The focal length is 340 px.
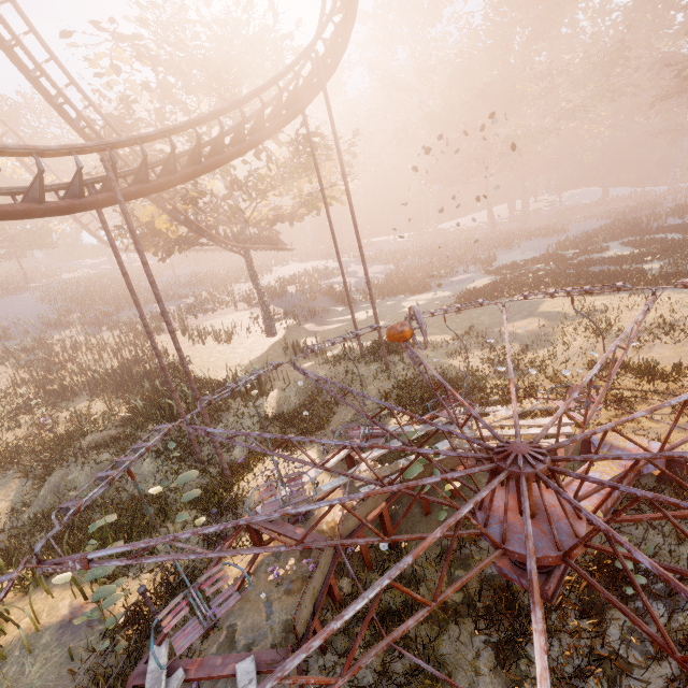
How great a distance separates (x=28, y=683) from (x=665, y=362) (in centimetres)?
1808

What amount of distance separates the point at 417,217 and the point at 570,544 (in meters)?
68.1

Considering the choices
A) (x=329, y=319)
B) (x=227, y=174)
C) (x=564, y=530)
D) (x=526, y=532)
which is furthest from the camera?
(x=329, y=319)

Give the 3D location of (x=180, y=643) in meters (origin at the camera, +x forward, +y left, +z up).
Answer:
(4.84, 2.30, -4.21)

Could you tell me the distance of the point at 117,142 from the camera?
28.1 feet

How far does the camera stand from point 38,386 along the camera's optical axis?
20547mm

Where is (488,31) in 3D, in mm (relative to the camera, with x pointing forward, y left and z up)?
(47281, -19873, 42923)

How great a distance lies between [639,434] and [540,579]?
670 centimetres

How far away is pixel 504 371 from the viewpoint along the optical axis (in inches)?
505

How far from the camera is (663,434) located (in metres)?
8.13

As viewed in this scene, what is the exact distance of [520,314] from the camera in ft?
59.7

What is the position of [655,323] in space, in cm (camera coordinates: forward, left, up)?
(1262, -1142, 77)

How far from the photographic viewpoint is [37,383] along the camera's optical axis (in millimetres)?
20484

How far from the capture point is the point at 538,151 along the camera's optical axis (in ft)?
232

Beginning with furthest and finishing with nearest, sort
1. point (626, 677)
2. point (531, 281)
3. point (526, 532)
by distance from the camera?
point (531, 281) → point (626, 677) → point (526, 532)

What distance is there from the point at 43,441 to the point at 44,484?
385 centimetres

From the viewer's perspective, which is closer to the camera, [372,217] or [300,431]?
[300,431]

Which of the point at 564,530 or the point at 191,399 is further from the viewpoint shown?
the point at 191,399

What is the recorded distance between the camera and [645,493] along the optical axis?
9.43 ft

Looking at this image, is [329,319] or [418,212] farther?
[418,212]

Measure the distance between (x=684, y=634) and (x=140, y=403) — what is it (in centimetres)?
1803

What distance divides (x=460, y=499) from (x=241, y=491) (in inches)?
246

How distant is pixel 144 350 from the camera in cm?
2311
